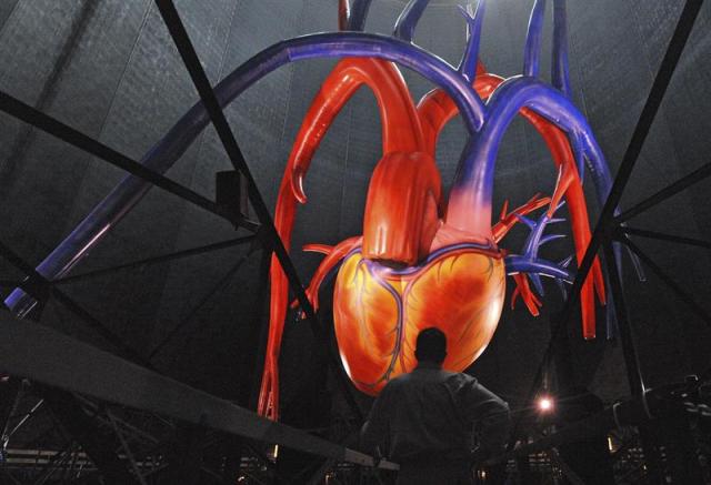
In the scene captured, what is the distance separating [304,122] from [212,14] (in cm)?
554

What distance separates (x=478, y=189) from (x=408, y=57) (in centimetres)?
146

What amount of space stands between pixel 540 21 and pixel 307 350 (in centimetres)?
659

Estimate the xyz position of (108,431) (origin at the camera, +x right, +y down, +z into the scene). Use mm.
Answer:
(-2914, 2226, 5547)

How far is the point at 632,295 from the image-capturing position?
7.95m

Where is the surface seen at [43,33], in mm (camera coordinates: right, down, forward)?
(-4108, -2753, 6203)

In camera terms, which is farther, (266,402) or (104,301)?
(104,301)

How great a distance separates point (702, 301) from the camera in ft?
22.3

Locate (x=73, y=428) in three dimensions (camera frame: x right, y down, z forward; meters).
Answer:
(-0.64, 0.43, 1.08)

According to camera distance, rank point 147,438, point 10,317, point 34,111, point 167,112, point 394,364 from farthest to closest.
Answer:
point 167,112, point 147,438, point 394,364, point 34,111, point 10,317

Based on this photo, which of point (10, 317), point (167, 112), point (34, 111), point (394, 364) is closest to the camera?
point (10, 317)

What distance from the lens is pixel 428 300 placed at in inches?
177

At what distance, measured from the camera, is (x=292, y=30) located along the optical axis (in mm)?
10836

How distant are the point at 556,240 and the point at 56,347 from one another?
10.0 meters

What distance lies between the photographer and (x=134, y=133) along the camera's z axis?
297 inches

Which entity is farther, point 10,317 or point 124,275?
point 124,275

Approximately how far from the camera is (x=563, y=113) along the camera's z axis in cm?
534

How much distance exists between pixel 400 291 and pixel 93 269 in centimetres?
454

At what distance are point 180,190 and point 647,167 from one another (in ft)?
27.7

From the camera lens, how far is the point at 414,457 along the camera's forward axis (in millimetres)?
1865

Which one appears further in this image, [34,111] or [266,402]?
[266,402]

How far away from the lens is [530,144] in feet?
35.0

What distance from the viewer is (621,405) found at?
57.4 inches
